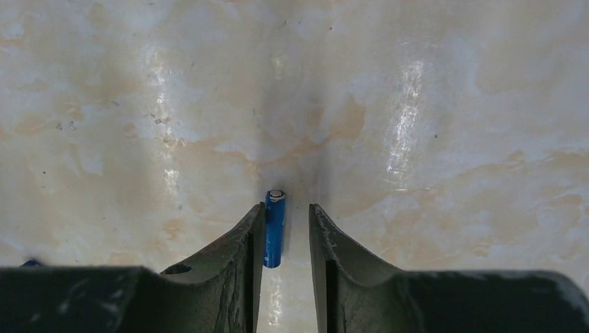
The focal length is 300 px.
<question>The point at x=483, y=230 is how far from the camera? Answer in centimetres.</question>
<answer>~15.1 cm</answer>
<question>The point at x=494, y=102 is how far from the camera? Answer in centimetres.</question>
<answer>~12.8 cm</answer>
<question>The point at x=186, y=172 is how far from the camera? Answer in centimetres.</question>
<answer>~15.5 cm</answer>
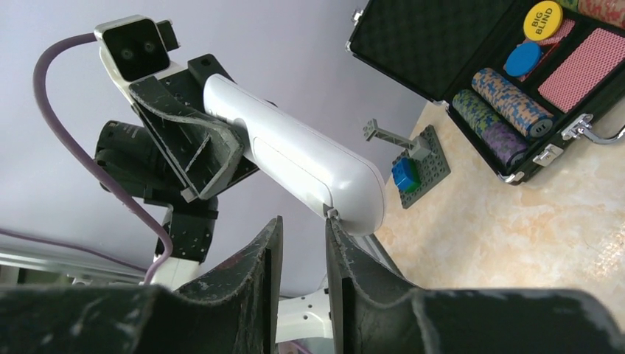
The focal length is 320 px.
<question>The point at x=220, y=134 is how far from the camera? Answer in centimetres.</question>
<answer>~18.6 cm</answer>
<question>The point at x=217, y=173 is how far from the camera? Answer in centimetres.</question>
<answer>~20.7 cm</answer>
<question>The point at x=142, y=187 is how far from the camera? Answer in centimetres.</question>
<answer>~33.1 cm</answer>
